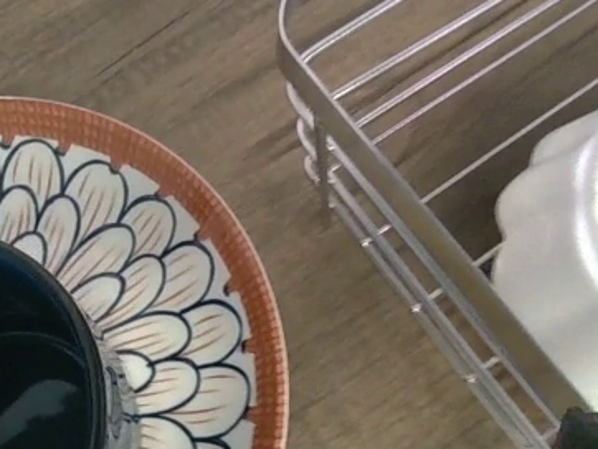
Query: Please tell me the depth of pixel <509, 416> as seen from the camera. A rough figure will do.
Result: Close to 25 cm.
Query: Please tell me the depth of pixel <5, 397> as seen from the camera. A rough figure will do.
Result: Close to 21 cm.
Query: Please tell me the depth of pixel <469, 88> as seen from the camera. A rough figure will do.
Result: Close to 30 cm.
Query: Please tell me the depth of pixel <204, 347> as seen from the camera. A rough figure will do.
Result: Close to 22 cm.
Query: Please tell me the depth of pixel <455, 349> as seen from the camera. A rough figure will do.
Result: Close to 25 cm.
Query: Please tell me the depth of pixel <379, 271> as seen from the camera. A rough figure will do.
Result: Close to 27 cm.
